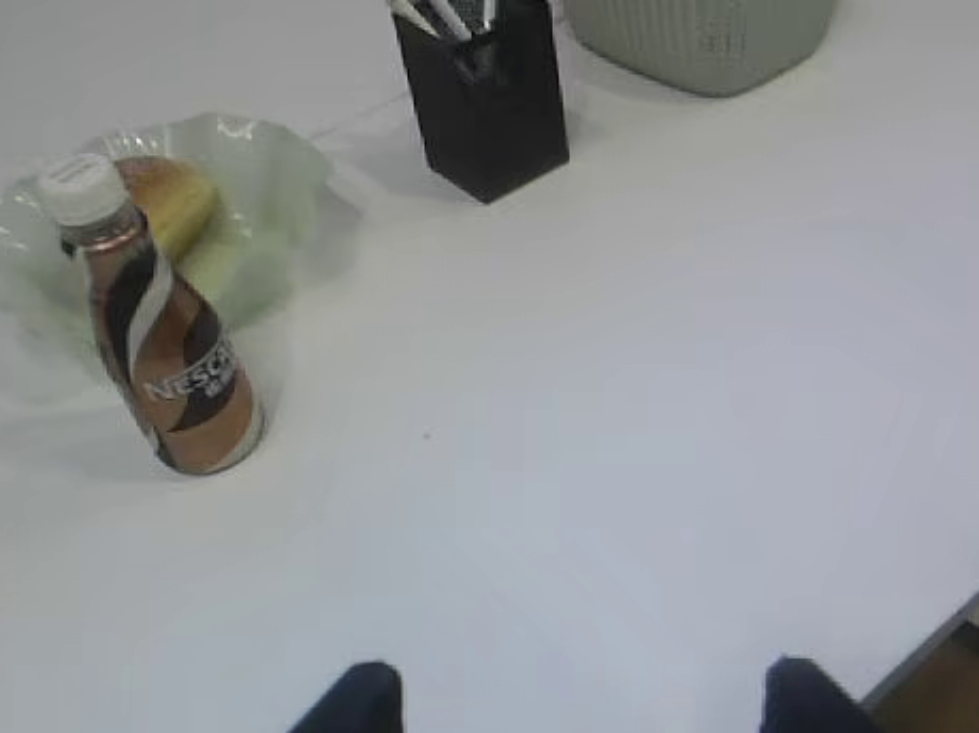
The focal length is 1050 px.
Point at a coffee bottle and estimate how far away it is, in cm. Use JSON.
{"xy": [163, 344], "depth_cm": 48.5}
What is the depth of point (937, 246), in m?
0.596
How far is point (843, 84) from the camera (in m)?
0.728
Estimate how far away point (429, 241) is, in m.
0.663
